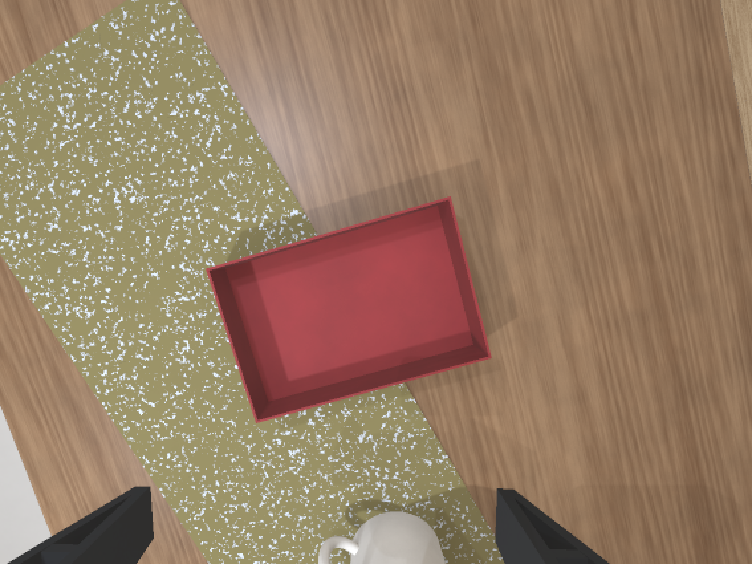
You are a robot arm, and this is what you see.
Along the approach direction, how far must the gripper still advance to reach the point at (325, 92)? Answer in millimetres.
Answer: approx. 335 millimetres
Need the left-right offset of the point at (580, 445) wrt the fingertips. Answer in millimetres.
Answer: right by 220 millimetres
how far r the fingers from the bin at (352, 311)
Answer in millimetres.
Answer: approx. 331 millimetres
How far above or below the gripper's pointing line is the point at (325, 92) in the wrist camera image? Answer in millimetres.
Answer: up by 204 millimetres
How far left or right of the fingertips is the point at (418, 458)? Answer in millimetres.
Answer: right by 65 millimetres
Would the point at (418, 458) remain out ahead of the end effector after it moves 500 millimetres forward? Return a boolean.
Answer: false
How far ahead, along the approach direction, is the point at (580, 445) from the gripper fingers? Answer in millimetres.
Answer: approx. 341 millimetres
